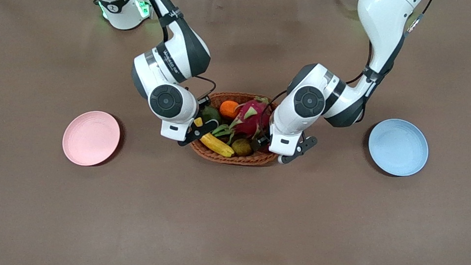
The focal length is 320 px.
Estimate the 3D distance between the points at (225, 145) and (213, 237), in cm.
29.1
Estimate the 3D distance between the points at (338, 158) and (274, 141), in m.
0.38
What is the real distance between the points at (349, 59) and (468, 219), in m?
0.67
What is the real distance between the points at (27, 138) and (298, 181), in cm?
95.7
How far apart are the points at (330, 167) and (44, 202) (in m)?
0.95
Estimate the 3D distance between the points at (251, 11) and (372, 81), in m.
0.73
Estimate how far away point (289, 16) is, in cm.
129.2
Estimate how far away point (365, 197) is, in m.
1.04
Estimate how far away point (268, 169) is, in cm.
108.7
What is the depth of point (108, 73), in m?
1.23
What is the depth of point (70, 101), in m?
1.19
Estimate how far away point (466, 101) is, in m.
1.16
